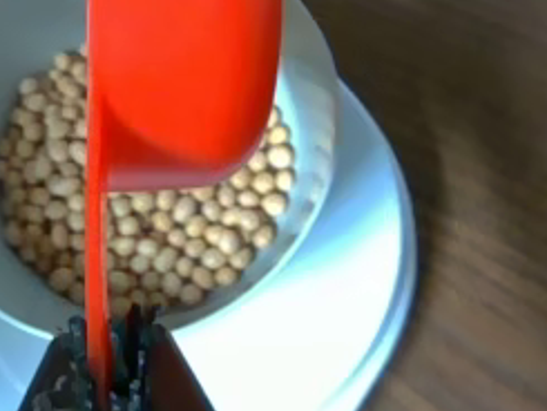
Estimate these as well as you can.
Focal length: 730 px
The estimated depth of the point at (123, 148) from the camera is 9.7 cm.
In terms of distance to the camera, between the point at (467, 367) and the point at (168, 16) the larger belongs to the point at (467, 367).
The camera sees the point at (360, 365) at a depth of 22.4 cm.
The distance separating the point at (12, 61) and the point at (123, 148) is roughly 14.5 cm.
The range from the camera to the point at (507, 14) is 28.2 cm.
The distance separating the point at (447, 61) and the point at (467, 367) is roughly 10.5 cm.
